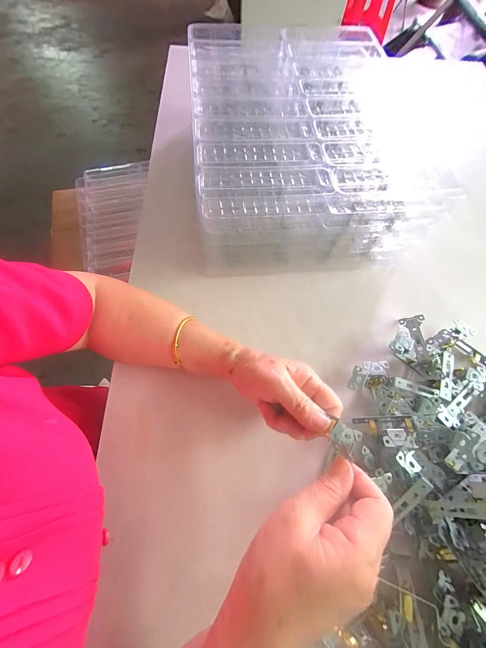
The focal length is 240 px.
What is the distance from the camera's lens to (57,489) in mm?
182

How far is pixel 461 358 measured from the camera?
36.7 centimetres

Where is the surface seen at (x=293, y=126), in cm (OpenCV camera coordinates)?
(8.3, -32.4, 39.7)

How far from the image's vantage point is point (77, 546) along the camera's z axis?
184mm

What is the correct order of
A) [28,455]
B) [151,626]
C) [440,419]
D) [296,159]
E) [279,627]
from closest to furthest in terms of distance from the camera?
[279,627]
[28,455]
[151,626]
[440,419]
[296,159]

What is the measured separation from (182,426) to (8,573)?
182 mm

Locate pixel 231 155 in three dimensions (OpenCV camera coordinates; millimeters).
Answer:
(-17, -253, 362)

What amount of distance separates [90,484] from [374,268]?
481mm

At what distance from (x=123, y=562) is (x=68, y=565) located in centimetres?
13.2

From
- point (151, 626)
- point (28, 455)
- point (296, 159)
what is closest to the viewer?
point (28, 455)

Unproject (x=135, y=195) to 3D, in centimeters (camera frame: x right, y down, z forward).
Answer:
(-33.7, -40.5, 76.1)

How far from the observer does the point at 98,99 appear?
5.920 feet

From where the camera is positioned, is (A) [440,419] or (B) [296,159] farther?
(B) [296,159]

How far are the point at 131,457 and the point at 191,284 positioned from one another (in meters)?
0.256

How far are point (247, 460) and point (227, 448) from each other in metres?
0.029

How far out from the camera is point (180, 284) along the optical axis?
0.394 m

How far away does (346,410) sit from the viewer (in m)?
0.332

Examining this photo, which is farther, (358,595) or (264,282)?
(264,282)

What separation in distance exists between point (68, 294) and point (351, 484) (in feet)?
1.082

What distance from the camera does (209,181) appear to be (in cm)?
33.8

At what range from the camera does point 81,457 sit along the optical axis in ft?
0.688

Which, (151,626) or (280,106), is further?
(280,106)

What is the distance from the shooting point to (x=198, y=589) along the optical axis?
0.252 metres
